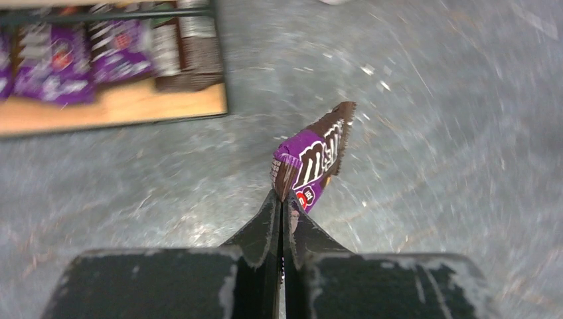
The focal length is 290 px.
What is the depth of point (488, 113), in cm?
32.1
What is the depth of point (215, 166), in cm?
27.2
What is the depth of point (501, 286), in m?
0.296
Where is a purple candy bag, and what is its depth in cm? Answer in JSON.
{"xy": [53, 81], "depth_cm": 22.7}
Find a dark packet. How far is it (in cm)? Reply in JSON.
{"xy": [307, 155], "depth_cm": 15.0}
